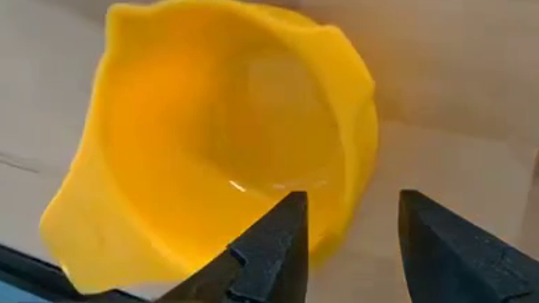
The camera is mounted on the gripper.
How much do the fingers need to go left or right to get in line with the yellow plastic measuring cup at (231,123), in cm?
Answer: 3.7 cm left
what's the forward distance to the yellow plastic measuring cup at (231,123) from the fingertips along the gripper's pointing direction
[cm]
Answer: about 3.8 cm
